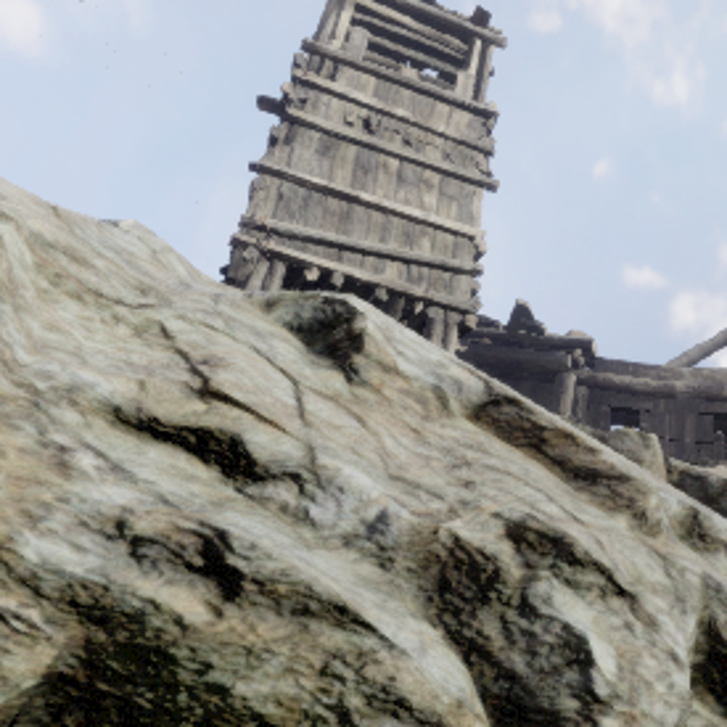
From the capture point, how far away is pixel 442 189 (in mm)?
13781

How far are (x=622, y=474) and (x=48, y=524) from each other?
9.46ft

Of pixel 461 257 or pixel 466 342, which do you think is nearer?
pixel 461 257

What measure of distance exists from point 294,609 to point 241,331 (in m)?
1.85

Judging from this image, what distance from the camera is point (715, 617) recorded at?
13.0 ft

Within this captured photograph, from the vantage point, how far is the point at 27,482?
9.17 feet

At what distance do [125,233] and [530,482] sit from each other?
276 centimetres

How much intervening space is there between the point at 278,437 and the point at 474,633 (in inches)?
43.0

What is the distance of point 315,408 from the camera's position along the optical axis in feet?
12.5

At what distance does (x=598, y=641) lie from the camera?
3.26m

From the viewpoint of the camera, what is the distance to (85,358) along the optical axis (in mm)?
3442

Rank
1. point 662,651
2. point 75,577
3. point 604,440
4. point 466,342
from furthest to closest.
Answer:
point 466,342 → point 604,440 → point 662,651 → point 75,577

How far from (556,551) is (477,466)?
0.77m

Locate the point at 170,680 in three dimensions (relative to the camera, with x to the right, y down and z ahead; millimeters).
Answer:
(-566, 949, 2575)

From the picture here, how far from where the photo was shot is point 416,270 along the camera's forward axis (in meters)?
13.2

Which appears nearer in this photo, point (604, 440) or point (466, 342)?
point (604, 440)

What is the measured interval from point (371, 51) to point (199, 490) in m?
15.6

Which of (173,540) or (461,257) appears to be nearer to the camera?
(173,540)

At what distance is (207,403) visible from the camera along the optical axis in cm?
346

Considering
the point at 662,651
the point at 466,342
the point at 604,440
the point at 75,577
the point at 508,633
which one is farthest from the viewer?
the point at 466,342

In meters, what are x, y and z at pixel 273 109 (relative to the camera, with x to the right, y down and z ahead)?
(-1.42, -4.17, 14.14)

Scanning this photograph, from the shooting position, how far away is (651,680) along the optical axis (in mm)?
3408

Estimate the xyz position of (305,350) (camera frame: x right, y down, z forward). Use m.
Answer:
(-0.30, -0.07, 4.62)
